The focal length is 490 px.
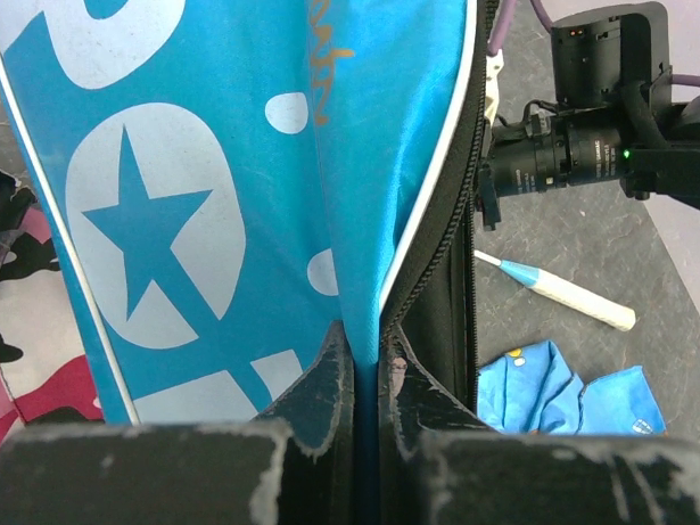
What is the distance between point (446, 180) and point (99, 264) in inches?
5.36

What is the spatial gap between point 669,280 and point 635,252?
76mm

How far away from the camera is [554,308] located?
0.556 meters

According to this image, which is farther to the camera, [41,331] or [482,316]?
[482,316]

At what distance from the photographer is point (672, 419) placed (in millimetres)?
594

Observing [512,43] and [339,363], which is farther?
[512,43]

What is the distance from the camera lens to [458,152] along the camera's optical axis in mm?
128

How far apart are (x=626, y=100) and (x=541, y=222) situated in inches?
11.22

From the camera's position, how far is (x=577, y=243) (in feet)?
1.996

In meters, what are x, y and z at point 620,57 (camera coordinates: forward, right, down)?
(0.310, 0.176, -0.133)

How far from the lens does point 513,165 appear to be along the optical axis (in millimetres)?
361

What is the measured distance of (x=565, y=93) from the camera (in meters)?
0.336

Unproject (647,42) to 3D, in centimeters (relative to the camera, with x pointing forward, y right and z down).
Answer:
(29.7, 18.6, -13.7)

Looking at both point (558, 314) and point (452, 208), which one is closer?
point (452, 208)

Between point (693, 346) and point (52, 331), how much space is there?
75.4 cm

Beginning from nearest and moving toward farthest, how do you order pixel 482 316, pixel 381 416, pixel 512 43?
pixel 381 416 < pixel 482 316 < pixel 512 43

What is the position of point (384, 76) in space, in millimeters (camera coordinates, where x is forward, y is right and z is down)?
(131, 9, -49)

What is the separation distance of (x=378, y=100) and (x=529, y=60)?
25.28 inches

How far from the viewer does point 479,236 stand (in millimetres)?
536

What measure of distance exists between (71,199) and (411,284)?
14.1 cm

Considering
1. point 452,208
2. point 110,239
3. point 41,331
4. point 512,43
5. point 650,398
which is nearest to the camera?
point 452,208

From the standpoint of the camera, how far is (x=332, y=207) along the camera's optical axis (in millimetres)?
132

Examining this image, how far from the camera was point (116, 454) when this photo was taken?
3.3 cm
